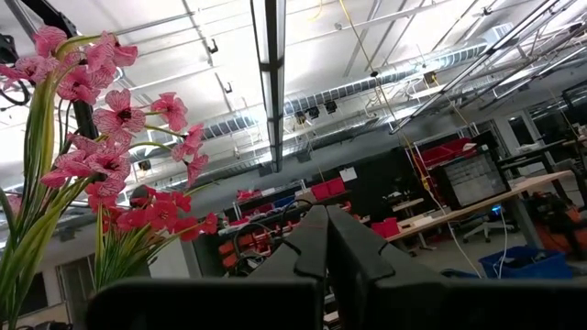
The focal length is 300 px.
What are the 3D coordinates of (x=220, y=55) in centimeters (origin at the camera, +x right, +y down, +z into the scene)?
(-76.4, -115.0, 303.6)

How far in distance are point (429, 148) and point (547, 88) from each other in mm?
2302

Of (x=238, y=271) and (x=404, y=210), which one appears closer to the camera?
(x=238, y=271)

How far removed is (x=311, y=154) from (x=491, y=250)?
3.003 meters

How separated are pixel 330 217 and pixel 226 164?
5.210m

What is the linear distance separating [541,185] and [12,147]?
5.106m

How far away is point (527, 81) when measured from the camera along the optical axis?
5.056m

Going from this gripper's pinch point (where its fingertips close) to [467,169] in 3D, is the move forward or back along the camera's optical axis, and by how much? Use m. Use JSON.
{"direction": "forward", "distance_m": 2.397}

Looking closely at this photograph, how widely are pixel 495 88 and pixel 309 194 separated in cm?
463.5

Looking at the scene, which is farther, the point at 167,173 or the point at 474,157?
the point at 167,173

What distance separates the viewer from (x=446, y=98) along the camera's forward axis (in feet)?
16.739

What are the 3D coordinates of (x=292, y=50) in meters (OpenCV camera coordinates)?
(-0.028, -1.300, 3.302)

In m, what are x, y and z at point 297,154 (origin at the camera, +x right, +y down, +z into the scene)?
(0.054, -0.224, 5.350)

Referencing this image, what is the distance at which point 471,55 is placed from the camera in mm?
4376

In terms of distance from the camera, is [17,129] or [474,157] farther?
[17,129]

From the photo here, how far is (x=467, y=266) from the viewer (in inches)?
130.09

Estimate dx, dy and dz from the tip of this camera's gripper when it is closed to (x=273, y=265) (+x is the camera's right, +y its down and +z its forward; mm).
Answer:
(-15, 3, -46)

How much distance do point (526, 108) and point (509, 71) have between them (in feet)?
2.315

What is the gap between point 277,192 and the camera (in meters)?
4.881

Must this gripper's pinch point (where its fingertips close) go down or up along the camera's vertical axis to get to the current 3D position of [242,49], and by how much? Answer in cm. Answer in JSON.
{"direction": "up", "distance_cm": 123.6}

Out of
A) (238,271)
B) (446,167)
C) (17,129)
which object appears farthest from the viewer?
(17,129)

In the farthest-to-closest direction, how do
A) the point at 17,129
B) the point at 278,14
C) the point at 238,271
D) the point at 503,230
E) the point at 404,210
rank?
the point at 404,210 > the point at 503,230 > the point at 17,129 > the point at 278,14 > the point at 238,271

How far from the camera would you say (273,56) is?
220.1 cm

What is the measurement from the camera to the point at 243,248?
105.12 inches

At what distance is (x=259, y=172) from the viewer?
529.5 centimetres

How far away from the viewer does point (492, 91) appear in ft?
17.013

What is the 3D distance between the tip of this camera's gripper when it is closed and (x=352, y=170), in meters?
5.204
